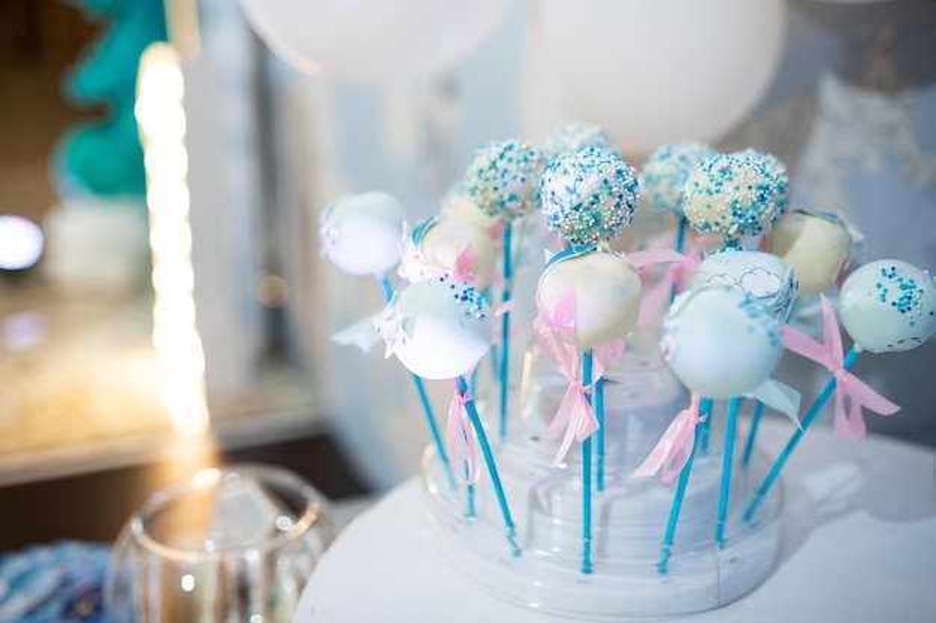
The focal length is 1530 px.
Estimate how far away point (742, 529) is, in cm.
62.3
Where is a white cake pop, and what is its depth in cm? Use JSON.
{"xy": [721, 341], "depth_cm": 50.3}
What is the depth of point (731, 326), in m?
0.505
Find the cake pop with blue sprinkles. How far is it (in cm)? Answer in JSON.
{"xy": [588, 196], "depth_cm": 53.2}
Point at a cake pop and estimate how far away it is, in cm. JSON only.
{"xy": [585, 323], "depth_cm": 52.7}
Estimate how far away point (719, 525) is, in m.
0.613
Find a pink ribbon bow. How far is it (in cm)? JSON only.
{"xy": [568, 366], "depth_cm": 57.0}
